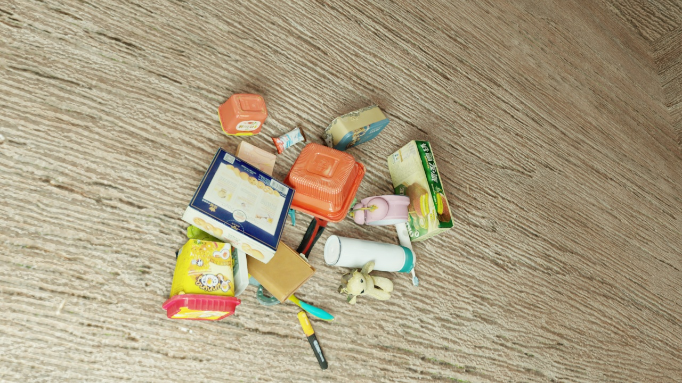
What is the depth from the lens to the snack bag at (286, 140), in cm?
114.3
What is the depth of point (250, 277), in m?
0.931
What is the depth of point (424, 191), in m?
1.216
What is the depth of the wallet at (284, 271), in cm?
97.1
